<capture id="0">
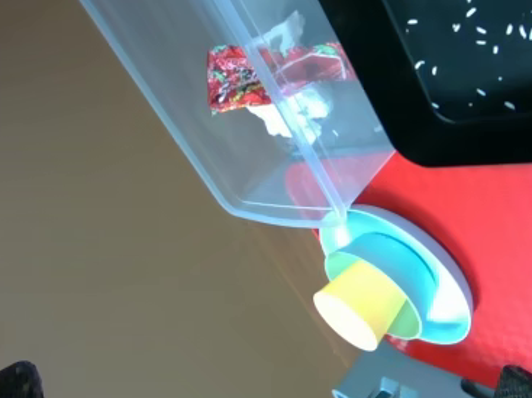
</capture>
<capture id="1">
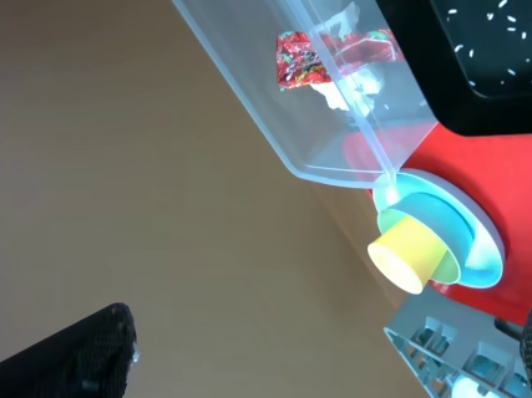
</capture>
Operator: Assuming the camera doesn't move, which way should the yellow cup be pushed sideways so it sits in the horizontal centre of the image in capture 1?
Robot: Left.
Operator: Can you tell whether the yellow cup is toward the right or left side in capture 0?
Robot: Right.
